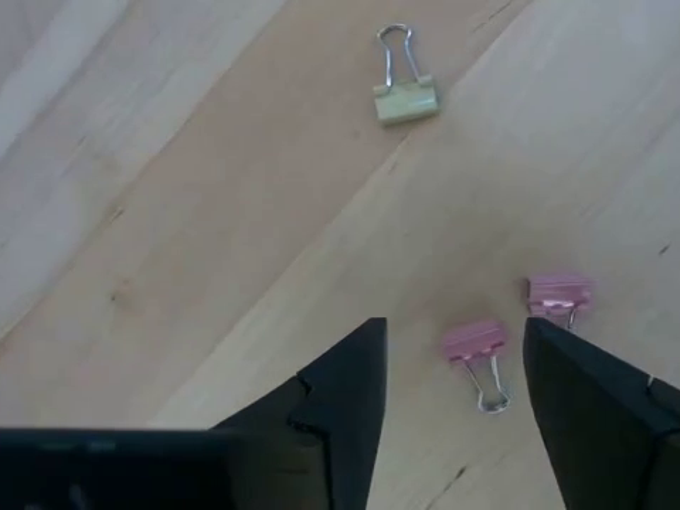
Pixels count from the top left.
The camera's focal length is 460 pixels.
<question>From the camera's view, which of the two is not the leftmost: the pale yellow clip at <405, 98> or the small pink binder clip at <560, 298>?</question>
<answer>The small pink binder clip.</answer>
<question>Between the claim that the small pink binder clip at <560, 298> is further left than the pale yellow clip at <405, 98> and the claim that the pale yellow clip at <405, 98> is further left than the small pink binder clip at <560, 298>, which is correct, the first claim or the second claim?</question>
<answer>The second claim.</answer>
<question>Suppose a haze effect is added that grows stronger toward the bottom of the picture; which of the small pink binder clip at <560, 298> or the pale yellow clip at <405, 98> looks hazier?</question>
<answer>The small pink binder clip.</answer>
